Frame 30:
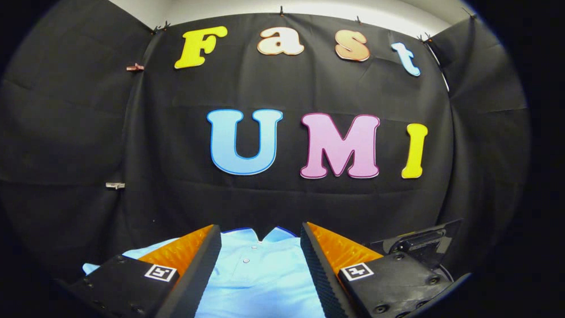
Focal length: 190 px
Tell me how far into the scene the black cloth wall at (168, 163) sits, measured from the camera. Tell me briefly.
Somewhere near 0.800m.
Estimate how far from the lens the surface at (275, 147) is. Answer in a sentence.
I'd say 0.804m.
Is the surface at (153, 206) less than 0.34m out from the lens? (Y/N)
N
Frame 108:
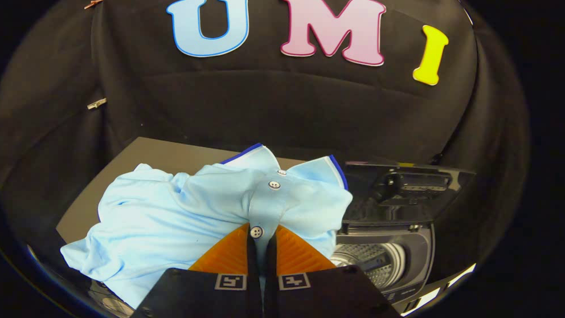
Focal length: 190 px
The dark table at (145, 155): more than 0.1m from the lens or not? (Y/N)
Y
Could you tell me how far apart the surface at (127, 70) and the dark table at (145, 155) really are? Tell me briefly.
Close to 0.675m.
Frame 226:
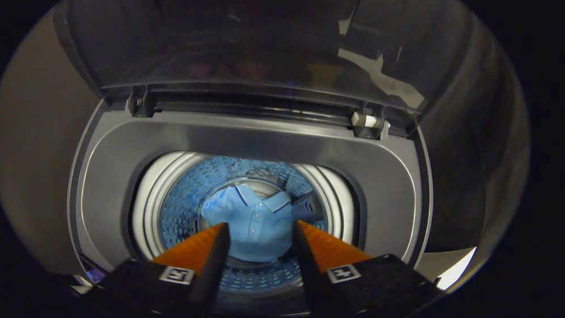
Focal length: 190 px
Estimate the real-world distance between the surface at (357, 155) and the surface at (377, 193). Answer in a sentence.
That's roughly 0.057m.
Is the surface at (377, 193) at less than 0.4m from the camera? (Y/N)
Y
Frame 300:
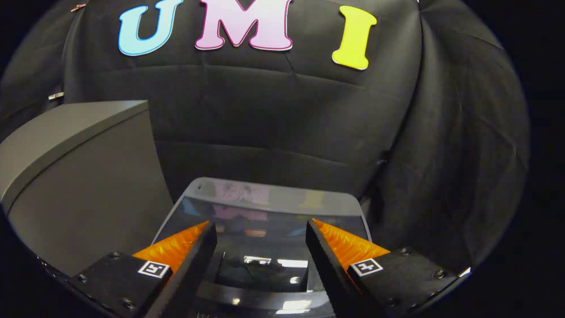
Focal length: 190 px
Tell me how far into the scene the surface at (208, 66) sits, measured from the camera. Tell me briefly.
About 0.502m from the camera.
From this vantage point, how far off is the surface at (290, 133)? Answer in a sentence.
The surface at (290, 133) sits about 0.641m away.
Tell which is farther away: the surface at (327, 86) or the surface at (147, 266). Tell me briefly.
Probably the surface at (327, 86).
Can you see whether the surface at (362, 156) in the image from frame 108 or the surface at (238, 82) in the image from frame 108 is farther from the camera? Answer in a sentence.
It would be the surface at (362, 156) in the image from frame 108.
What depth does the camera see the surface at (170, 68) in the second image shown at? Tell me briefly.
Around 0.562m.
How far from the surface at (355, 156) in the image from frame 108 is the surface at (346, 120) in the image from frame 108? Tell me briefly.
Around 0.218m, point to point.
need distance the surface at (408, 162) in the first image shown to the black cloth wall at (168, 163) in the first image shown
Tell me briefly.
About 1.206m, straight-line.
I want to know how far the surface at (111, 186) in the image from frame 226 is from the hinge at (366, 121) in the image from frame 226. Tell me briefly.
Roughly 0.270m in a straight line.
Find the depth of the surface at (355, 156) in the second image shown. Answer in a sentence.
It's 0.819m away.
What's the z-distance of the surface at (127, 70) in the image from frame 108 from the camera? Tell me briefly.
Depth: 0.541m.
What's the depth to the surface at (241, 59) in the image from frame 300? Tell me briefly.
Close to 0.498m.
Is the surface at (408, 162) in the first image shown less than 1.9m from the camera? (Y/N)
Y
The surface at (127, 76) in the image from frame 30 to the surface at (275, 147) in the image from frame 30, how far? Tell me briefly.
Close to 0.980m.
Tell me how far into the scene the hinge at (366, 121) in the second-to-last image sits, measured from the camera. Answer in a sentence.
It's about 0.152m away.
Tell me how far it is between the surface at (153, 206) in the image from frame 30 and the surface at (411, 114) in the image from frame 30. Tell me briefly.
About 1.491m.
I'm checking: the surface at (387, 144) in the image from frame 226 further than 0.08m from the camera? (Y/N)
Y
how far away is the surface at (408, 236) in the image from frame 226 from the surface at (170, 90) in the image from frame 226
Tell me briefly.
About 0.276m, straight-line.
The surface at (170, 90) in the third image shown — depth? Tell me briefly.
About 0.144m.
